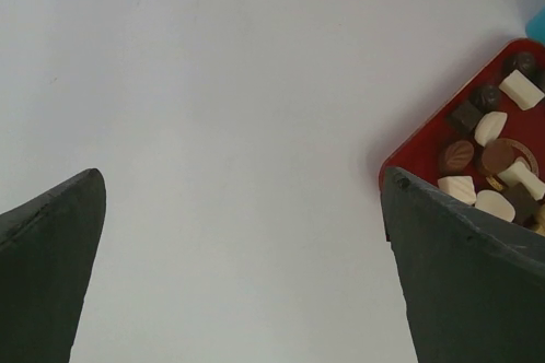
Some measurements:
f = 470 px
Query: Which half of the picture would contain the chocolate at (455, 157), right or left, after a flip that keeps the left and right edges where they are?
Result: right
Query: In a 180-degree rotated copy of this photo, is the gripper to the left of the chocolate at (455, 157)?
Result: no
